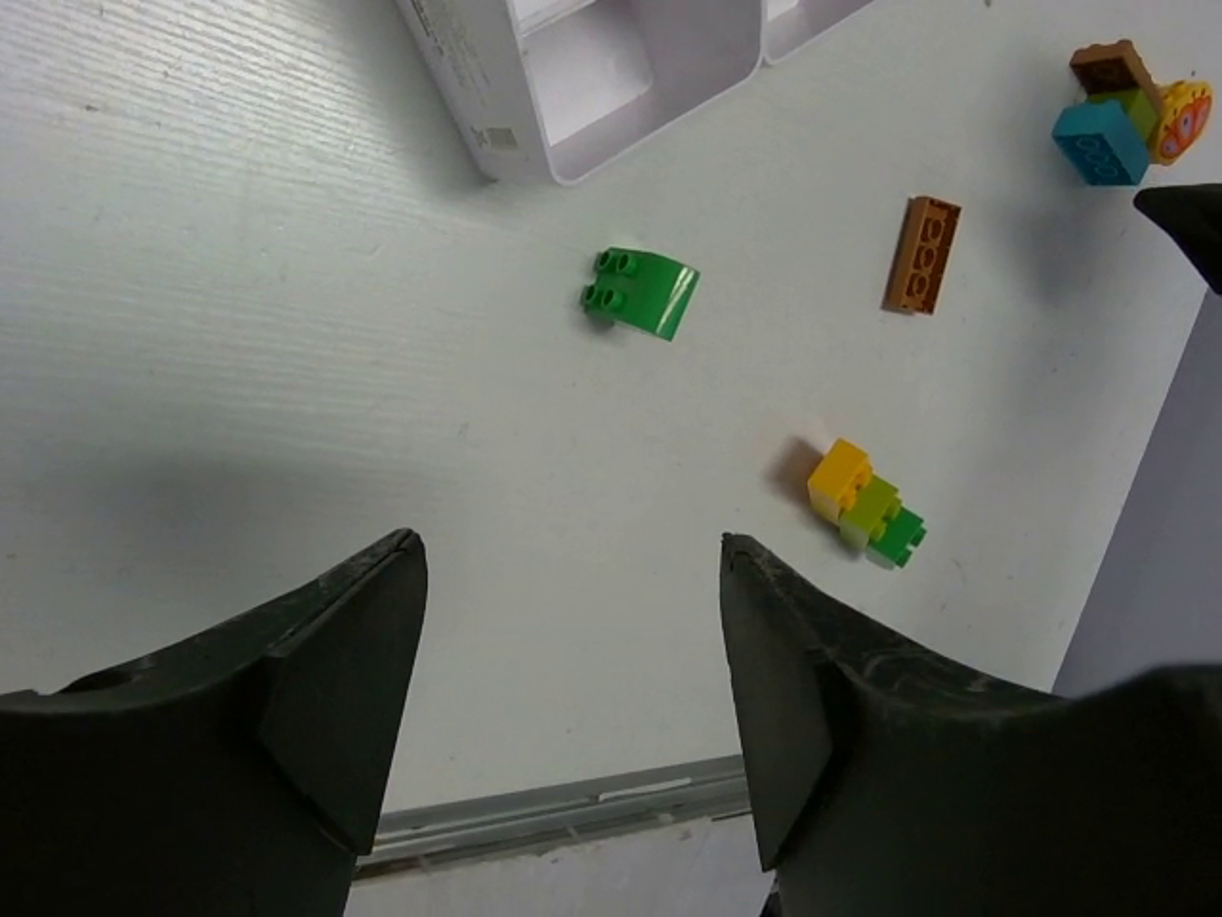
Prompt: Suppose the picture is mirrored top-to-bottom. Is the orange-brown brick @ x=930, y=220 then to the right or left of the green brick @ x=1135, y=104?
Response: Left.

Prompt: Which is horizontally closer to the right edge of the image, the orange-brown brick @ x=930, y=220 or the green brick @ x=1135, y=104?
Response: The green brick.

